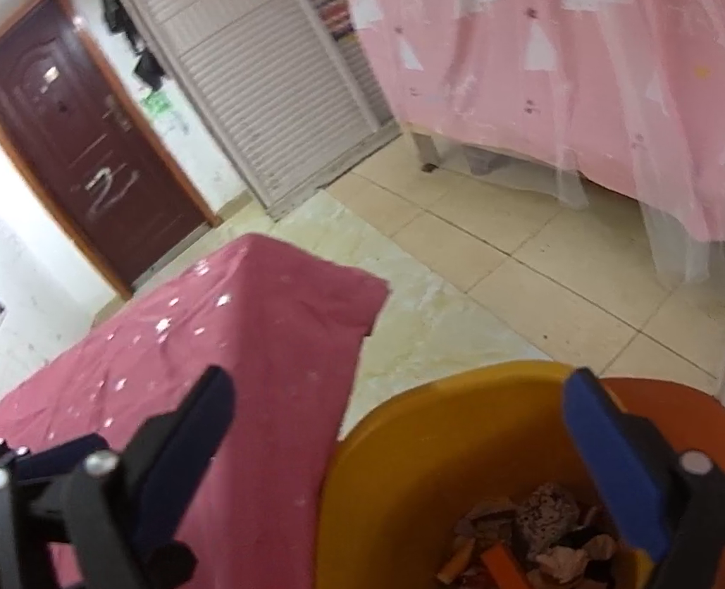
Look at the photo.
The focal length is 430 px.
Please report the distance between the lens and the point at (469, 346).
114.5 centimeters

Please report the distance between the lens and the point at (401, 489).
34.6 centimeters

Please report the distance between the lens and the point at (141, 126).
231.2 centimeters

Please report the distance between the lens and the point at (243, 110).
199.6 centimeters

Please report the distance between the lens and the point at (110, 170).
239.2 centimeters

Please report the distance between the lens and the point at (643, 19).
59.8 centimeters

